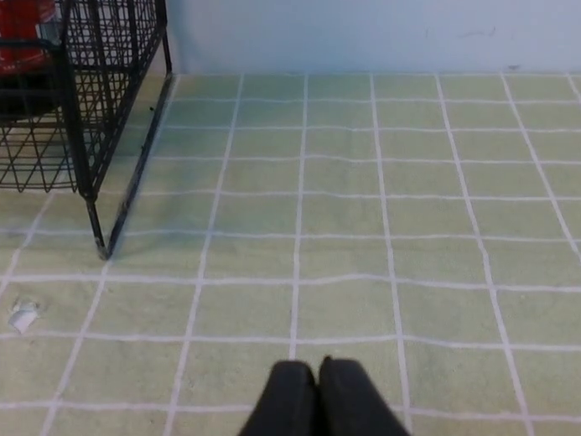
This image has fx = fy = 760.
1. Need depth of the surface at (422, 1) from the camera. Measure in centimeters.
54.2 cm
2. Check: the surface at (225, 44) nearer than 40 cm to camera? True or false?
false
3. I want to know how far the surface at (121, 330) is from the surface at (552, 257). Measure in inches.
8.5 in
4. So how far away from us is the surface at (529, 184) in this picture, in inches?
17.6 in
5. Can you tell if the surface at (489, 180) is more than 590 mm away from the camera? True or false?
false
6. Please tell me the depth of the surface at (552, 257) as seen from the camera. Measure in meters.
0.388 m
